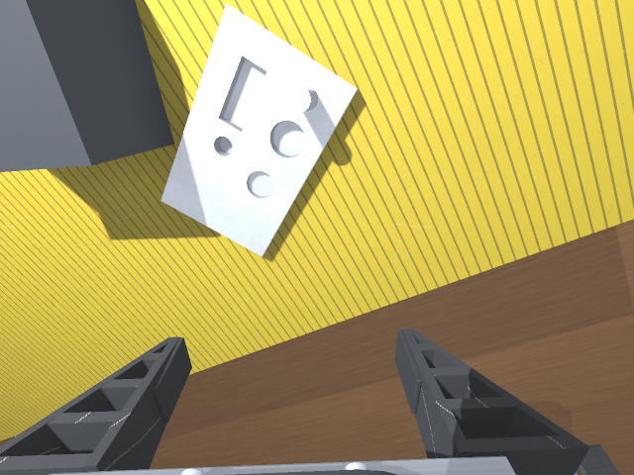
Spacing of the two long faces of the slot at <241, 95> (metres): 0.021 metres
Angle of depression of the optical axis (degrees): 64°
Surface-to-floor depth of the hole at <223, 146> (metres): 0.012 metres
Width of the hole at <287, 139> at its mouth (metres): 0.029 metres
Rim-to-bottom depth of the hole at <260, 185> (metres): 0.006 metres
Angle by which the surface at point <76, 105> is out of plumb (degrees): 0°
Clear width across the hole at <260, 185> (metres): 0.024 metres
